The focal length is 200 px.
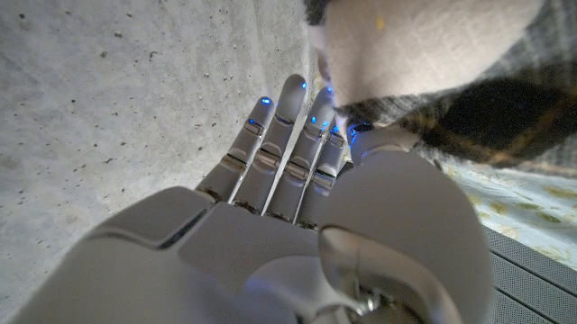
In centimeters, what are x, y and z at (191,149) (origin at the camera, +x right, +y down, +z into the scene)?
(-20.8, -3.7, 41.5)

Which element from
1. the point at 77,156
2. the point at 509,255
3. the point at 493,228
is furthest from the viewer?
the point at 509,255

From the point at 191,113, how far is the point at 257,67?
7.28 inches

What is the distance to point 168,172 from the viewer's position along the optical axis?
39.2cm

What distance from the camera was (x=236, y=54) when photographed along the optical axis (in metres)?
0.409

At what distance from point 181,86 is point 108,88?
0.100 metres

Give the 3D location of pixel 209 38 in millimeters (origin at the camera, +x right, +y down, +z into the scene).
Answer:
(-145, -212, 352)

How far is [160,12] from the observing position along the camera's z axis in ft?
0.926

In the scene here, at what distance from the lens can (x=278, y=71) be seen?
20.89 inches

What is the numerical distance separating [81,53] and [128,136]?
0.358ft

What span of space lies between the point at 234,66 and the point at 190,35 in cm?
10.2

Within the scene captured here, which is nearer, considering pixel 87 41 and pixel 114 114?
pixel 87 41

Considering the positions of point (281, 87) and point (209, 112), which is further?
point (281, 87)

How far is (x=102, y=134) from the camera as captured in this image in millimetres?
287

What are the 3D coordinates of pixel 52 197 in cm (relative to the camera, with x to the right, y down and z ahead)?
(-32.3, 3.6, 27.2)

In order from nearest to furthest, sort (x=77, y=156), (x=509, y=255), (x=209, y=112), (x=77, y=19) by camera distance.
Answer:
1. (x=77, y=19)
2. (x=77, y=156)
3. (x=209, y=112)
4. (x=509, y=255)

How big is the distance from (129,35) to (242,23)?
7.77 inches

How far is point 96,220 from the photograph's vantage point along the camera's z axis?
1.052 feet

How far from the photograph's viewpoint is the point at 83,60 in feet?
0.798

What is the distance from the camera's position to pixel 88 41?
241mm

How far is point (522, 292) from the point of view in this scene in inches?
38.76

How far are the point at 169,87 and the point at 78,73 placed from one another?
10.7 centimetres
